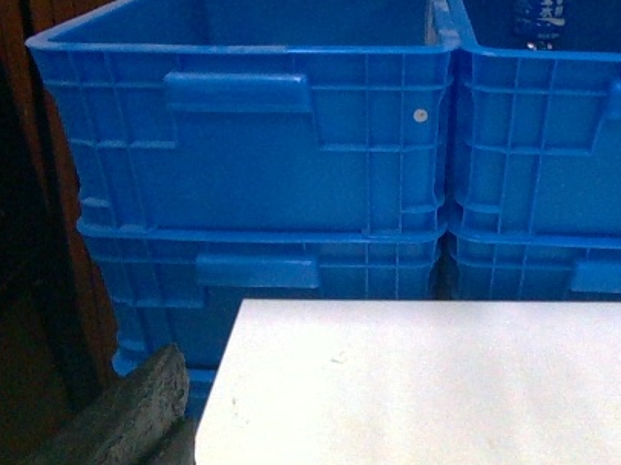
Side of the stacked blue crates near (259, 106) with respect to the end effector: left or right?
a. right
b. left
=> b
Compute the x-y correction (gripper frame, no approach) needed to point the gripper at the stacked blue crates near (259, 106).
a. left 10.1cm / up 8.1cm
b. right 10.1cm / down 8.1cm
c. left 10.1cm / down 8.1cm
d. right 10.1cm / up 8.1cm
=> c
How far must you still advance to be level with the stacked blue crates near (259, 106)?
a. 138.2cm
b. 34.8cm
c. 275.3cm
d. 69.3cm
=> b
